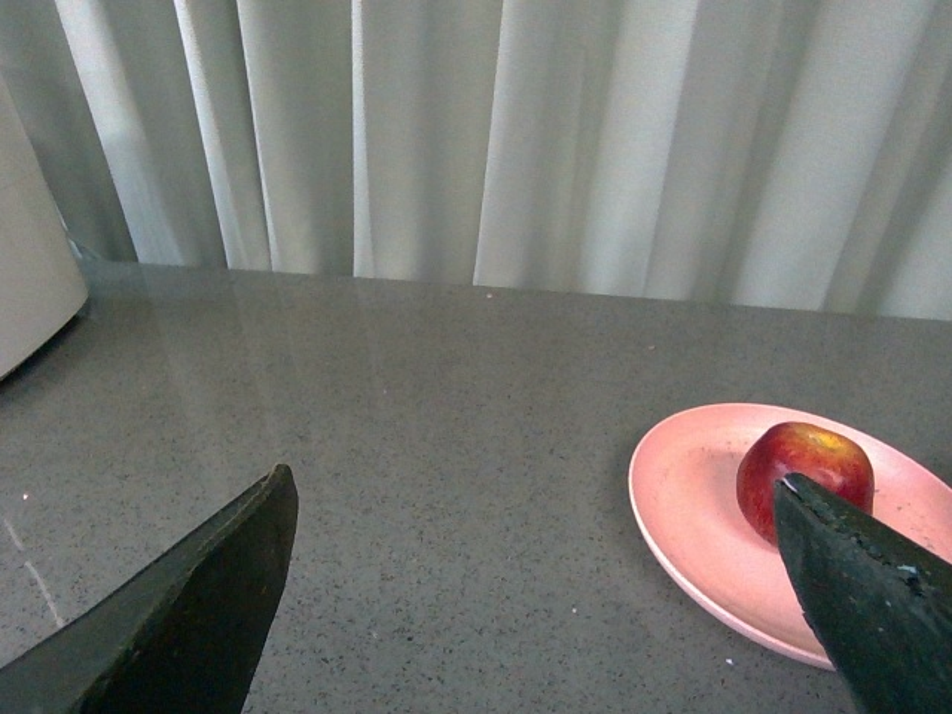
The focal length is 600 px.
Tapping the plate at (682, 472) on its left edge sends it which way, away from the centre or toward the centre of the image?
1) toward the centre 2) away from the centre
2
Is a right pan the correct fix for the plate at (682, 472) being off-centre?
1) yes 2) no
1
